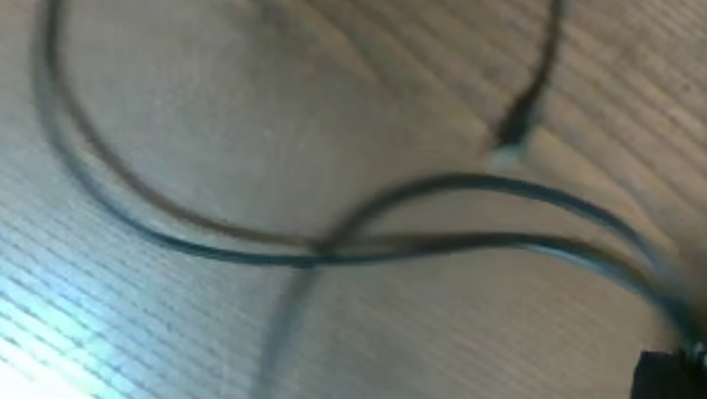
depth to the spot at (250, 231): 32.6 centimeters
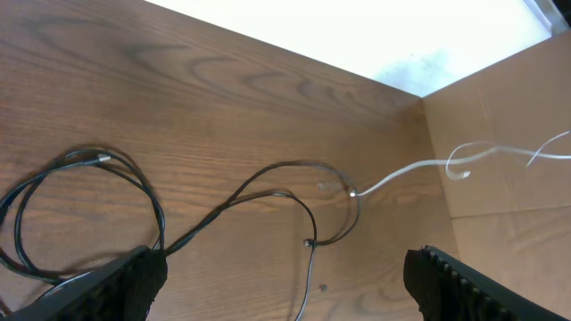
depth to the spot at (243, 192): 48.6 centimeters
